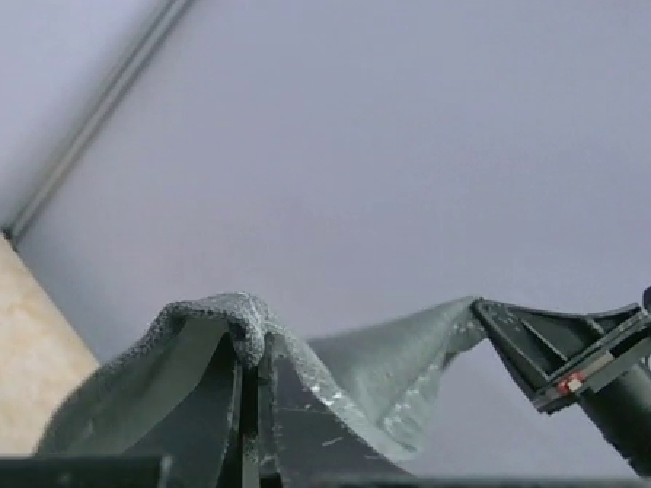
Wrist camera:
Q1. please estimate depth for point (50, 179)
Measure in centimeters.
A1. 102.8 cm, roughly.

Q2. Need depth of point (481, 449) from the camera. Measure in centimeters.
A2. The depth is 81.8 cm.

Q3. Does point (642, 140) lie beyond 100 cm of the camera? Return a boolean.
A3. false

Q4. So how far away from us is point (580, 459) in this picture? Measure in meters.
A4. Somewhere near 0.782 m.

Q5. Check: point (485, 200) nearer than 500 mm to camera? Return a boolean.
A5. false

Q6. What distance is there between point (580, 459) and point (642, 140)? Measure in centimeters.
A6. Approximately 38.4 cm.

